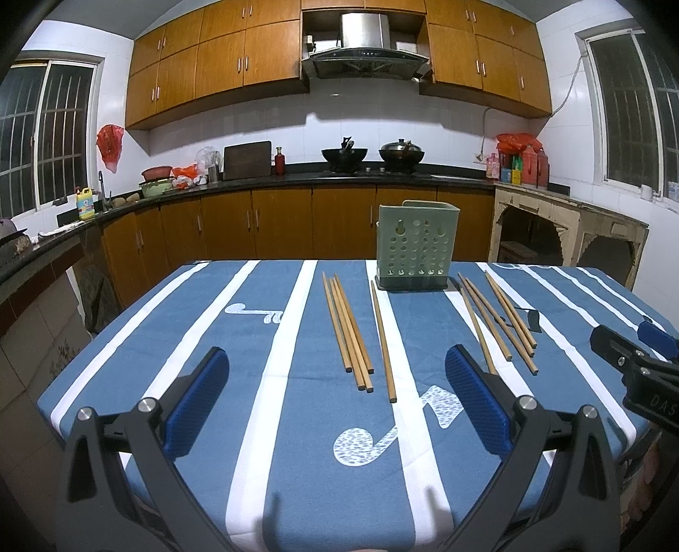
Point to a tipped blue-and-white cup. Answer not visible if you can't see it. not visible
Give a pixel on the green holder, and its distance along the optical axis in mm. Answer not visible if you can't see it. (x=417, y=246), 409 mm
